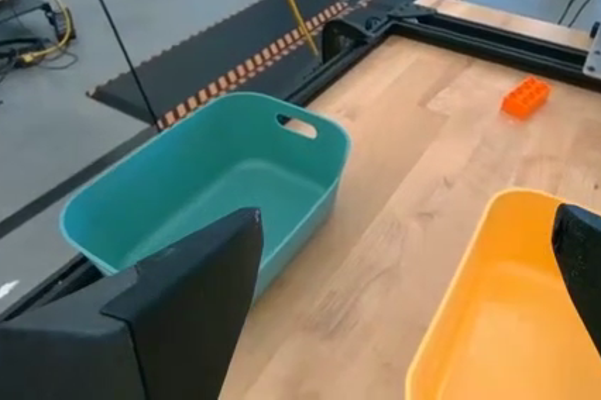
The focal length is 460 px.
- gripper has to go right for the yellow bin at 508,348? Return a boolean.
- true
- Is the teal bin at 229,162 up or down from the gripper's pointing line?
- down
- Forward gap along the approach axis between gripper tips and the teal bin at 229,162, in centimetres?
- 32.7 centimetres
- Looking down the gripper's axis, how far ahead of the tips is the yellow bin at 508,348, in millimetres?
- 167 millimetres
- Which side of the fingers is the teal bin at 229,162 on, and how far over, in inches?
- left: 5.8 inches
